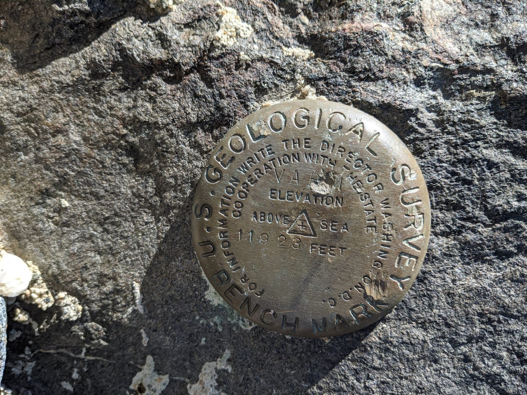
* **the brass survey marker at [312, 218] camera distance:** 17.3 centimeters.
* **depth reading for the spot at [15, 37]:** 17.5 centimeters.
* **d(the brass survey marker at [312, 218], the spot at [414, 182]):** 4.0 centimeters.
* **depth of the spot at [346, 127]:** 17.1 centimeters.
